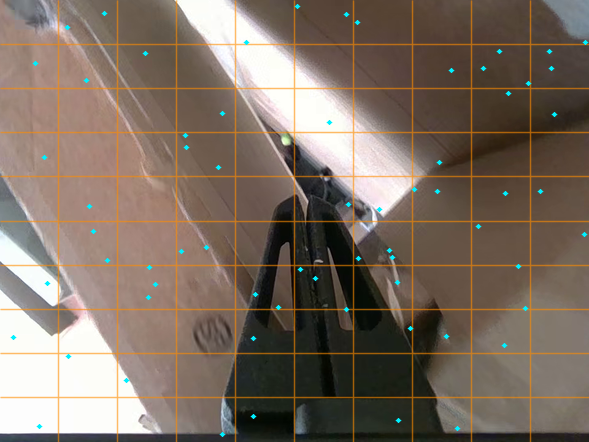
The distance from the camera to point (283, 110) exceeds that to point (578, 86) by 24 inches.
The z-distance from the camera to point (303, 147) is 43 inches.
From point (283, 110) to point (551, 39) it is 25 inches.
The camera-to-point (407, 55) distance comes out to 12 inches.
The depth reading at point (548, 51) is 8 inches.
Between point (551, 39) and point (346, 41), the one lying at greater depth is point (346, 41).
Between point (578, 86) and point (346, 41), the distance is 7 inches.
